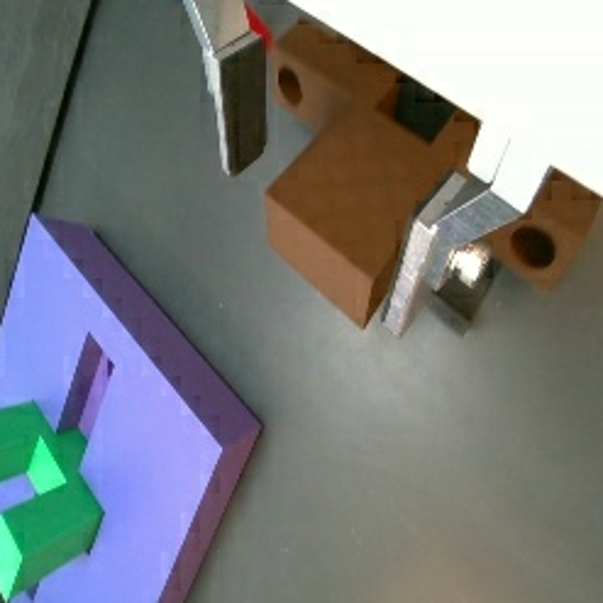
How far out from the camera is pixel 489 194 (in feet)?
0.326

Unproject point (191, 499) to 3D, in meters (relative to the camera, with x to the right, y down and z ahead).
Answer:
(-0.071, 0.096, 0.244)

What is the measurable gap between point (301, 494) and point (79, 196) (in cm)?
30.1

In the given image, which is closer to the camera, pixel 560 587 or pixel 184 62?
pixel 560 587

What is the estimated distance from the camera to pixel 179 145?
318 mm

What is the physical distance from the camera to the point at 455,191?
11.1cm

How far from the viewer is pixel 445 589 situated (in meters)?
0.233

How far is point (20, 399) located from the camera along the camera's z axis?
0.319 m

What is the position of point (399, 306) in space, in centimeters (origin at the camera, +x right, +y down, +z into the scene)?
(3.3, 0.1, 13.1)

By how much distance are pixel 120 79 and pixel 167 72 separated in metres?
0.056

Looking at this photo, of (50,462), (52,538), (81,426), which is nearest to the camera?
(52,538)

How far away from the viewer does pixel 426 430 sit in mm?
238

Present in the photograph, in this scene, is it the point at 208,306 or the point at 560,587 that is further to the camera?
the point at 208,306

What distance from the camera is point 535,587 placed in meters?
0.215

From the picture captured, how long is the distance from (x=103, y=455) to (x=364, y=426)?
191mm

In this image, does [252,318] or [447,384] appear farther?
[252,318]

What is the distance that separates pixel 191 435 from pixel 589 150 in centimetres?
23.2

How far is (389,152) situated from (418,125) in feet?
0.165

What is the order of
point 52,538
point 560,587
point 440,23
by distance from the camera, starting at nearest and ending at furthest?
point 440,23, point 560,587, point 52,538

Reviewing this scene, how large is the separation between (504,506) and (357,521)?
89 mm

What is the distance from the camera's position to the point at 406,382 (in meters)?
0.243

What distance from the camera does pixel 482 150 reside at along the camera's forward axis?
0.327ft

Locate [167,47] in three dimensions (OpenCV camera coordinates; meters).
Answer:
(-0.116, -0.165, 0.324)
